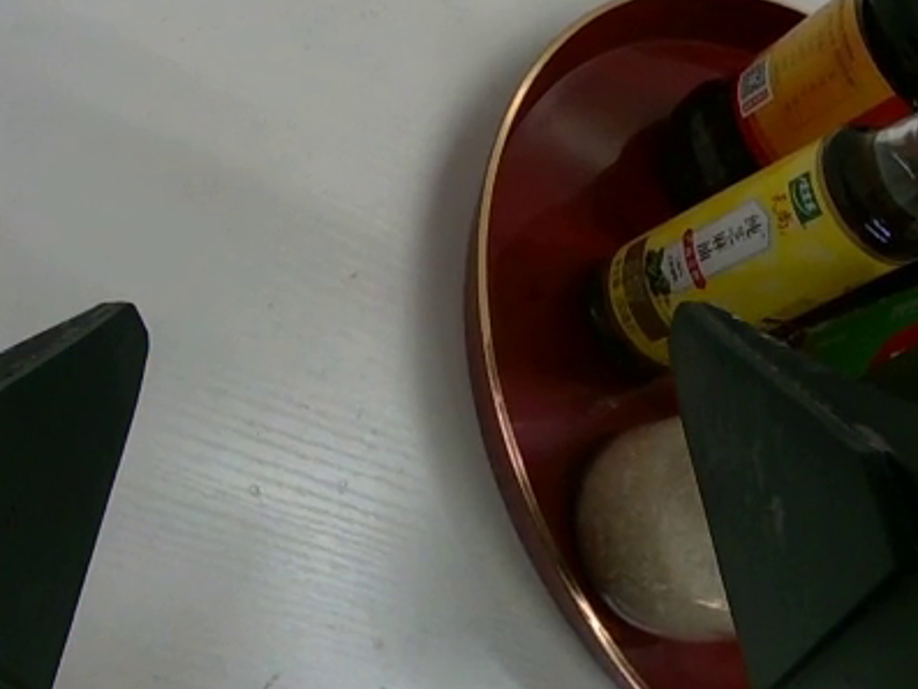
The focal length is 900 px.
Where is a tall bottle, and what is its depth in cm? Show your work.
Position in the image: (856, 204)
Edge pixels: (819, 141), (885, 273)
Apparent size = √((885 − 819)² + (273 − 141)²) = 148 px
Real size ≈ 3.6 cm
Distance = focal length × real size / apparent size = 900 × 3.6 / 148 = 21.9 cm
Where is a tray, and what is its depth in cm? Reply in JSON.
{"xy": [569, 176], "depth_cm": 31.9}
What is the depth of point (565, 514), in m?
0.266
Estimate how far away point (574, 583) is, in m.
0.237
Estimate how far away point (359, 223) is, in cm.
27.9
